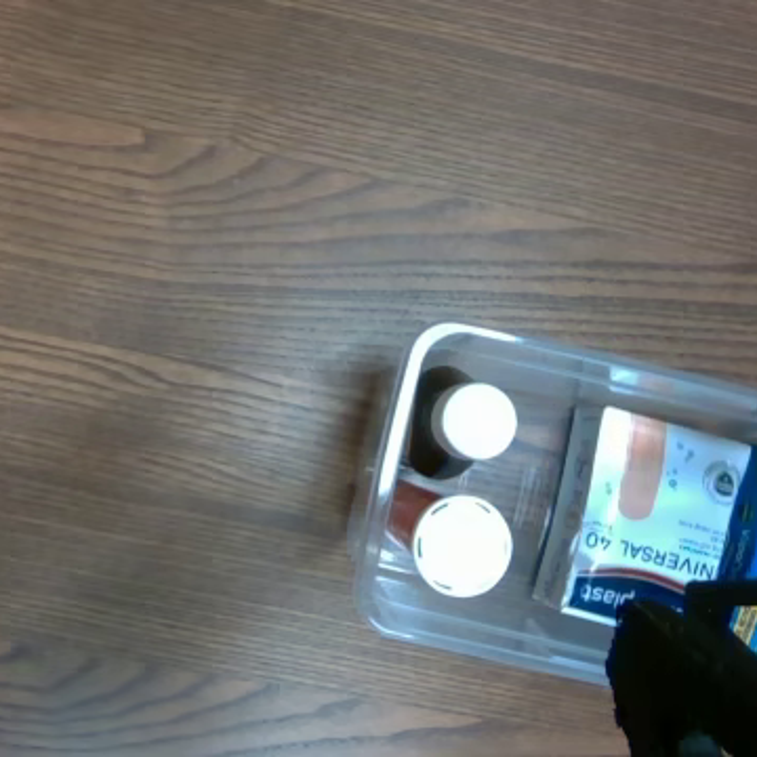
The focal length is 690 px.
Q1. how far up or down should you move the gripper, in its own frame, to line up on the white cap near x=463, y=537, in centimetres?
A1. 7.8 cm down

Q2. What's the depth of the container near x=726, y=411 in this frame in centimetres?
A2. 30.2 cm

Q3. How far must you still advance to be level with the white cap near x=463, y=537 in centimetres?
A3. 11.4 cm

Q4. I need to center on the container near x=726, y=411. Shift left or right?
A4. right

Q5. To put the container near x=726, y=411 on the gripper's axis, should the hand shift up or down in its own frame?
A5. down

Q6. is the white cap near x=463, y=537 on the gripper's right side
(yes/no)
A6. yes

